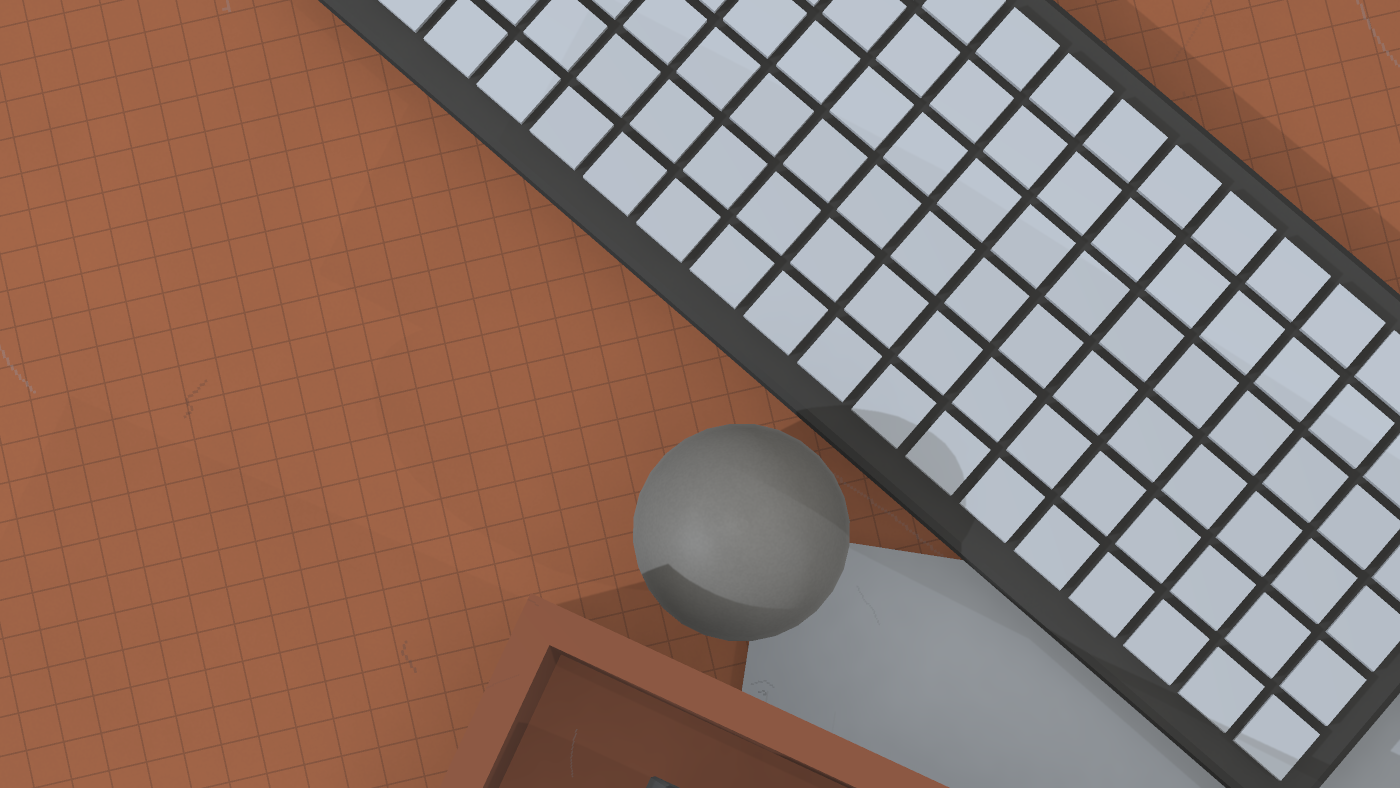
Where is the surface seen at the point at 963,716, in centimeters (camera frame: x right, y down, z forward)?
(7.1, 8.6, 91.3)

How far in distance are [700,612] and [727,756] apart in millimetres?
55

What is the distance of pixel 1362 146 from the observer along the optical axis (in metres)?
0.932

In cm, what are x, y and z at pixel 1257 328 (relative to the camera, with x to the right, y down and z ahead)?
(14.8, -1.7, 90.7)

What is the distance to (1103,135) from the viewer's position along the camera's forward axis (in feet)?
2.993

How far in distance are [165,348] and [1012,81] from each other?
9.45 inches

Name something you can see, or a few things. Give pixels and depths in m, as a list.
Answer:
- ball (741, 532): 0.861 m

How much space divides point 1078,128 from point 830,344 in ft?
0.290

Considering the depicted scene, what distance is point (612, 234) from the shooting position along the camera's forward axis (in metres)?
0.912

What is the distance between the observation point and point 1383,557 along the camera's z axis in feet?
2.963

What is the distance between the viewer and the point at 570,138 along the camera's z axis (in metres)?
0.912

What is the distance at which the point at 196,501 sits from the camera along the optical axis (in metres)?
0.921

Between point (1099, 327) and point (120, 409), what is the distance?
26.5 cm

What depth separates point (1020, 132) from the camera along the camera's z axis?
0.912m

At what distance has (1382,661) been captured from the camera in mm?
900
